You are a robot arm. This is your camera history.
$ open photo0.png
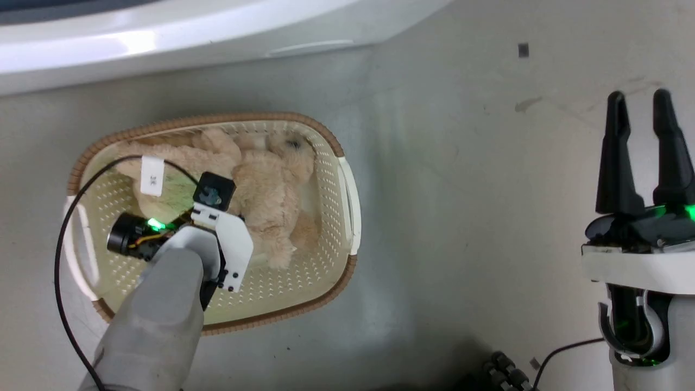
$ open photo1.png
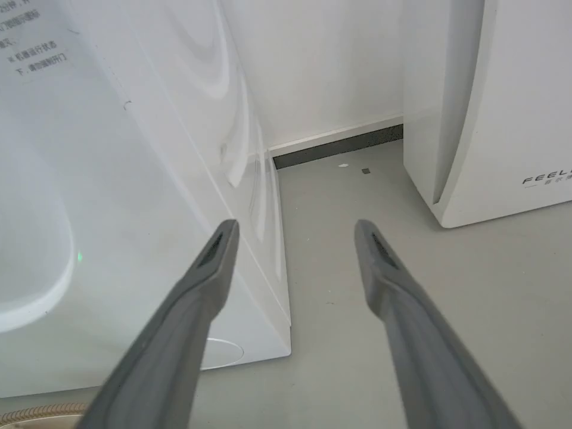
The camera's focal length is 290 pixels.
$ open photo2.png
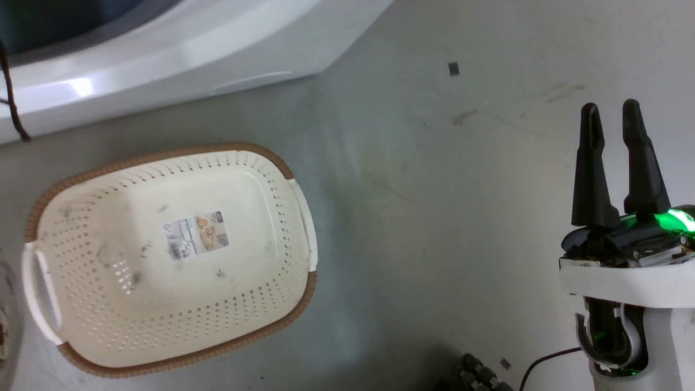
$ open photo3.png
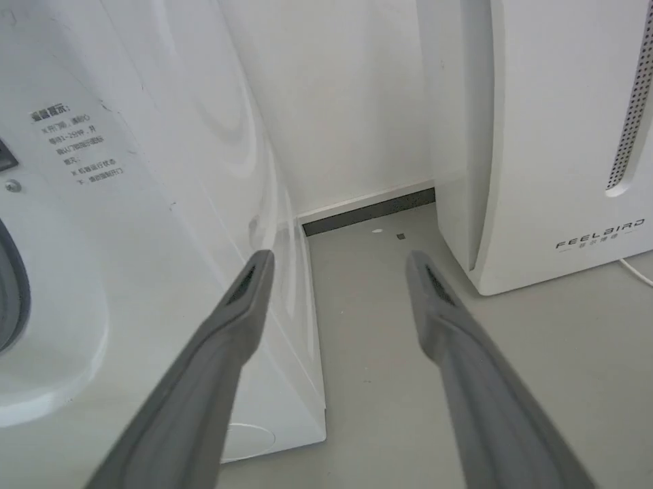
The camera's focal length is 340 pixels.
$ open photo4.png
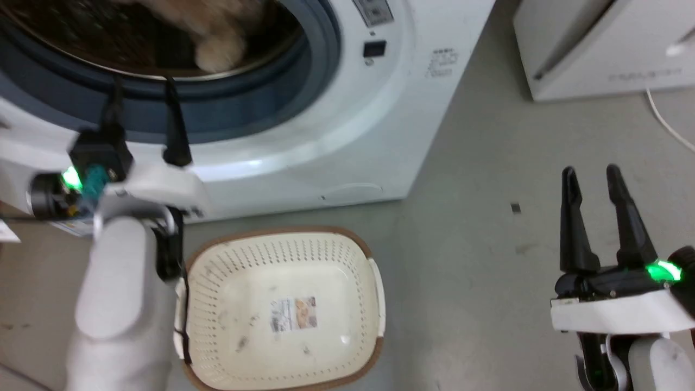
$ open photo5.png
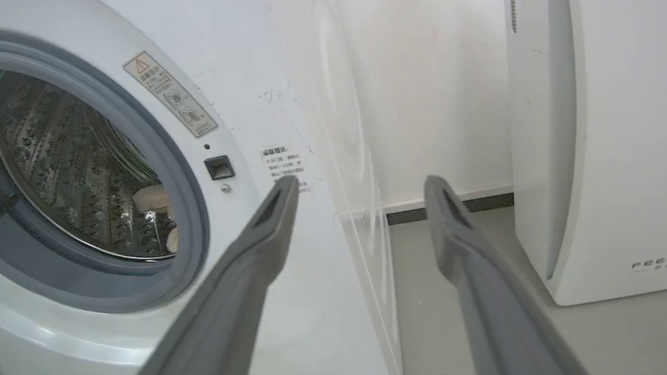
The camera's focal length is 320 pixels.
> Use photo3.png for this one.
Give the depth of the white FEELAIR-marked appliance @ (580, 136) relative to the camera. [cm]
38.7
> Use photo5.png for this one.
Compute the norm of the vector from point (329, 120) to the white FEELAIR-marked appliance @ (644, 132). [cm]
40.6
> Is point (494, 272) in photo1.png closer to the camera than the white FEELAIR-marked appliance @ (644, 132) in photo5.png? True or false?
false
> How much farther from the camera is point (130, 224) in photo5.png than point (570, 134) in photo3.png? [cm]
23.3
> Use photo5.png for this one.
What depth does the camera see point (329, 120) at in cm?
34.2
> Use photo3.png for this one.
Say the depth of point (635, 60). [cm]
33.6
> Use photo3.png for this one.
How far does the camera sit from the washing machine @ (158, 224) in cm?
22.6
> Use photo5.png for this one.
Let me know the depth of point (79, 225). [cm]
56.8
